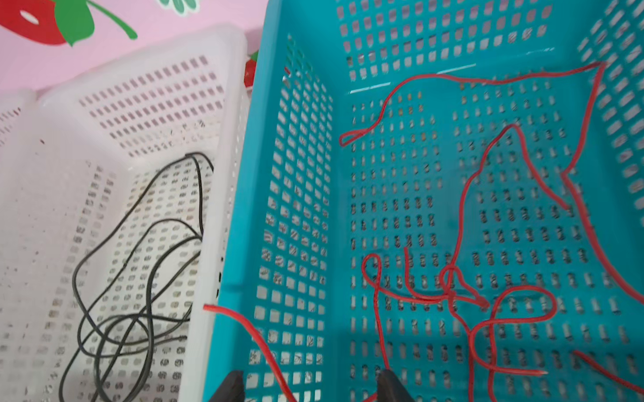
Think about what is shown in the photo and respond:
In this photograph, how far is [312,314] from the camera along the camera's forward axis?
207mm

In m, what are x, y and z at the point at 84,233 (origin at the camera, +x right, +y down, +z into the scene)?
(-0.266, 0.034, 0.318)

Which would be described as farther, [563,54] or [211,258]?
[563,54]

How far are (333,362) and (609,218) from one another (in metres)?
0.209

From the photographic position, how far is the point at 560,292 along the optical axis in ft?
0.645

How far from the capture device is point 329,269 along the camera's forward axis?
23.8cm

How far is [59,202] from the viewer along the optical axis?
1.000ft

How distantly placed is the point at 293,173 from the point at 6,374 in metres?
0.303

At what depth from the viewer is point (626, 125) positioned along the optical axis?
0.205 m

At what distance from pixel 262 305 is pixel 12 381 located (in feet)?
0.885

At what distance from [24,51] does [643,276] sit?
2.056 ft

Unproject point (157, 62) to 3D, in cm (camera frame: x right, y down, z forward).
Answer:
(-15.5, -12.1, 28.0)

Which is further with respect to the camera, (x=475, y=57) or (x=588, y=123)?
(x=475, y=57)

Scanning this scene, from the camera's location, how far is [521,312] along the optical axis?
0.648 ft

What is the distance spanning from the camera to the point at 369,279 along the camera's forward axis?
0.235m

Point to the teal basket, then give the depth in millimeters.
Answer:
(304, 167), 233 millimeters

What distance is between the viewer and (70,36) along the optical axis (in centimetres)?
34.7
